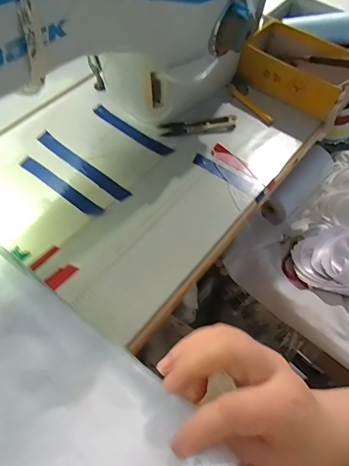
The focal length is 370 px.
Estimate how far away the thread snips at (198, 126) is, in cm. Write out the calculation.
Edges: (159, 128), (236, 119)
Physical size ~ 10.0 cm
Size in pixels = sqrt((236 - 159)**2 + (128 - 119)**2) = 78 px
Distance = focal length * physical size / size in pixels = 370 * 10.0 / 78 = 47.4 cm
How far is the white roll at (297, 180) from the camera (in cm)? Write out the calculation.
Edges: (327, 152), (269, 221)
Physical size ~ 17.7 cm
Size in pixels = sqrt((327 - 269)**2 + (221 - 152)**2) = 90 px
Distance = focal length * physical size / size in pixels = 370 * 17.7 / 90 = 72.8 cm
